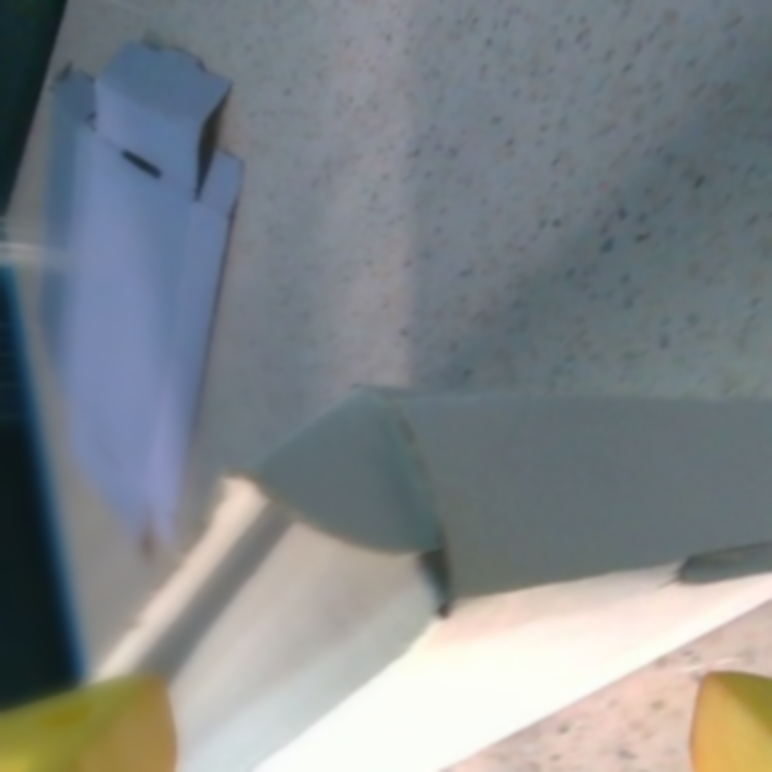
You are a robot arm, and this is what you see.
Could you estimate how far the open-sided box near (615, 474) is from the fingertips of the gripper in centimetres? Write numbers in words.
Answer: four centimetres
